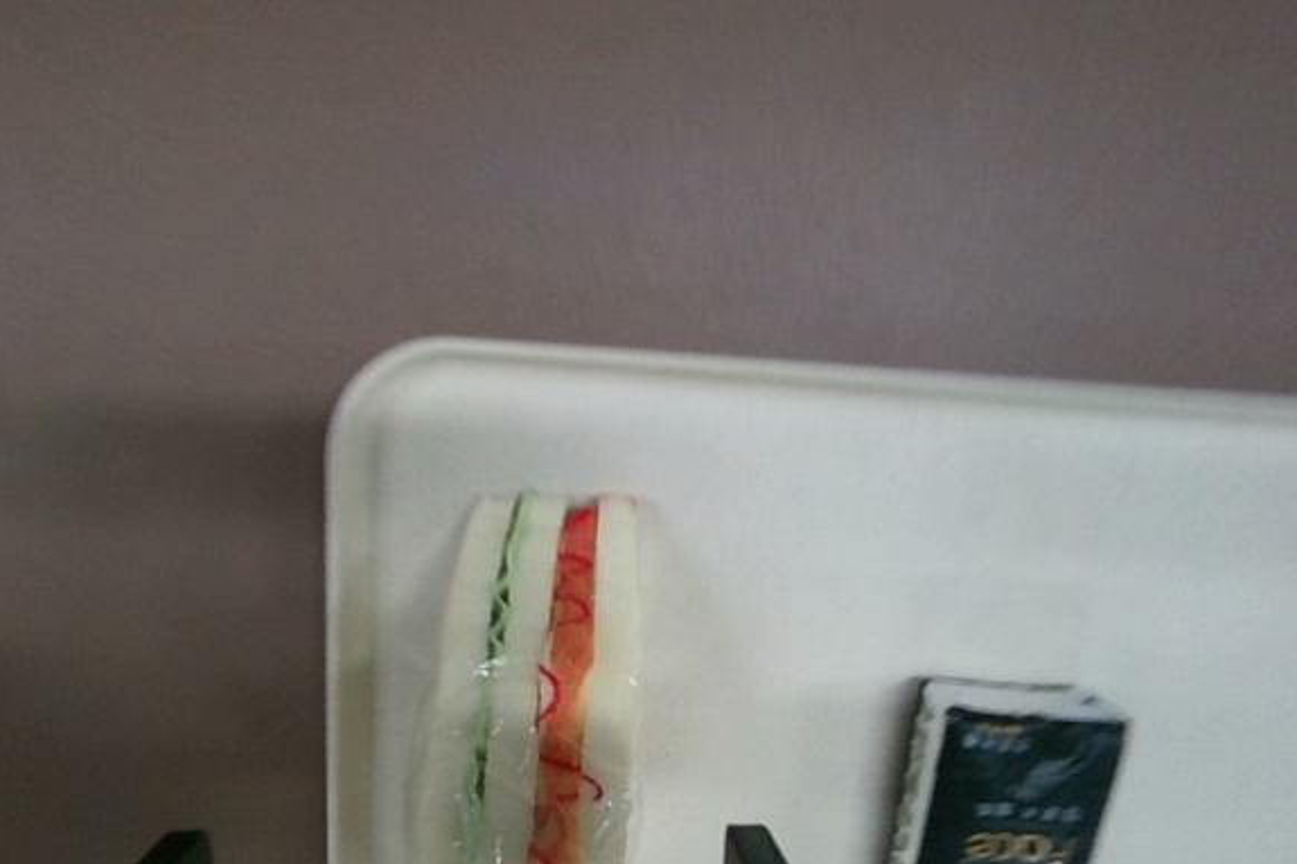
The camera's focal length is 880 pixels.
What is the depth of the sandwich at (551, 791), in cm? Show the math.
Real size: about 5.3 cm
Endpoints: (415, 782), (635, 797)
Size in pixels = sqrt((635 - 415)^2 + (797 - 782)^2) = 221 px
Distance from the camera = focal length * real size / size in pixels = 880 * 5.3 / 221 = 21.1 cm
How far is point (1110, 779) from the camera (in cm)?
25.3
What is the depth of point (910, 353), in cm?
25.1
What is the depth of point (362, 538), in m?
0.259
